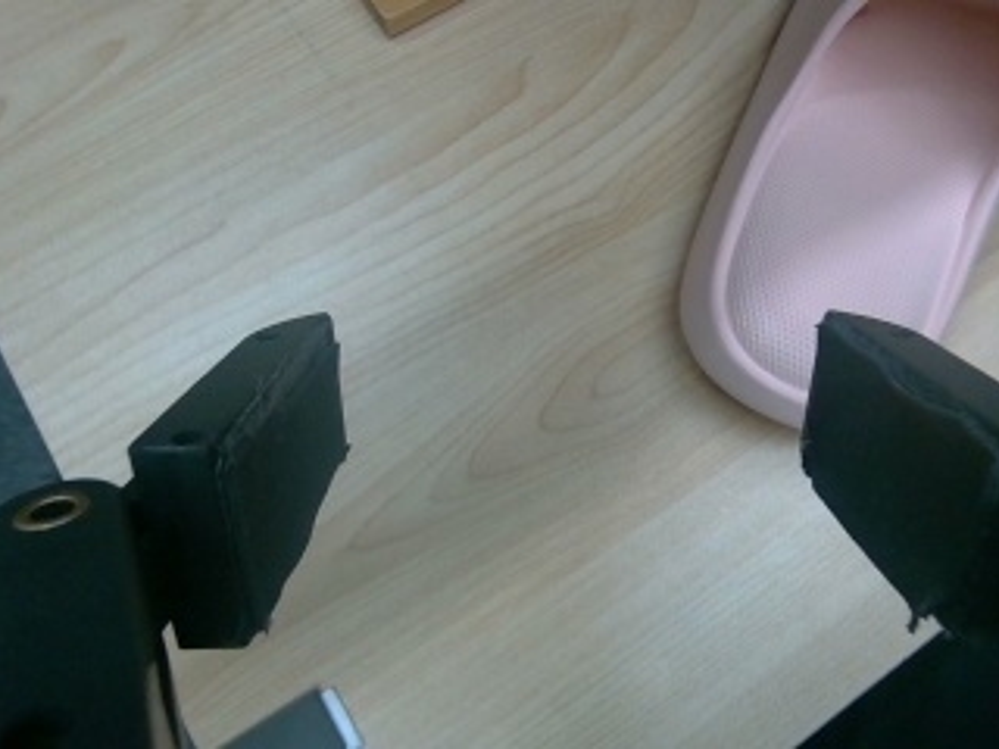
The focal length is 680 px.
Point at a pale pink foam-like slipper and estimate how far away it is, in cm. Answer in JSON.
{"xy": [913, 95], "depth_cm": 26.0}
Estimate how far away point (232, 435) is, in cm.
7.3
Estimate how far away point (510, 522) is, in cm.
22.9
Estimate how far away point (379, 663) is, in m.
0.216
